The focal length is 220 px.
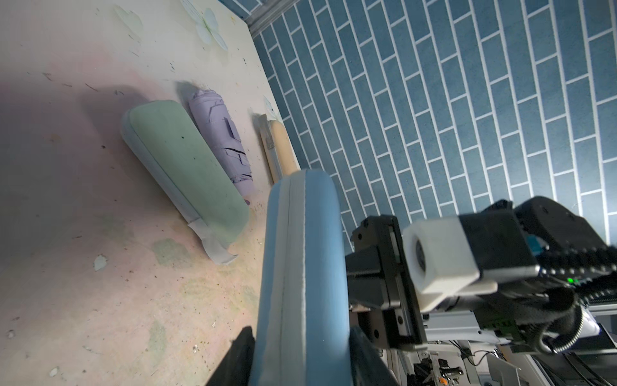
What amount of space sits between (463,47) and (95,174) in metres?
0.73

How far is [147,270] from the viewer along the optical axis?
0.716 ft

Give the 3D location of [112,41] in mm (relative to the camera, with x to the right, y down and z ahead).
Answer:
(-215, -178, 248)

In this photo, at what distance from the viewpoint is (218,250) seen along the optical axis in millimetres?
267

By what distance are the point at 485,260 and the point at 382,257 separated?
0.07 metres

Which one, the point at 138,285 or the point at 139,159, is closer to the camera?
the point at 138,285

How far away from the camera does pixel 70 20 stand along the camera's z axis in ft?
0.71

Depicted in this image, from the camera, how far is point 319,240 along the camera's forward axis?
0.321 ft

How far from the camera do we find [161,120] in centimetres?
22.8

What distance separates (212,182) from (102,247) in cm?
11.6

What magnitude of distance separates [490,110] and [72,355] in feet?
2.62

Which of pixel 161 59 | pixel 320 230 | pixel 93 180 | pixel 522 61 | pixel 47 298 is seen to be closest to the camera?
pixel 320 230

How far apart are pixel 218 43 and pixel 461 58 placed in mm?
558

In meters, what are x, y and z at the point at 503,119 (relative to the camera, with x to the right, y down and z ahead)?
(0.490, -0.200, 0.525)

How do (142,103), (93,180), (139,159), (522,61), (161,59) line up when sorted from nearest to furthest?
(93,180)
(139,159)
(142,103)
(161,59)
(522,61)

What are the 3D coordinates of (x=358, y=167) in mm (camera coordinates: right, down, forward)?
(177, -113, 673)

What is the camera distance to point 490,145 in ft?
1.80

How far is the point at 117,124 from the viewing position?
0.749 feet

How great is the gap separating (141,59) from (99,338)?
0.29m

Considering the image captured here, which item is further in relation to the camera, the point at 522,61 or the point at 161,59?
the point at 522,61

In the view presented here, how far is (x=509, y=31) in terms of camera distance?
47.8 centimetres

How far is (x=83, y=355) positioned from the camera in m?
0.16
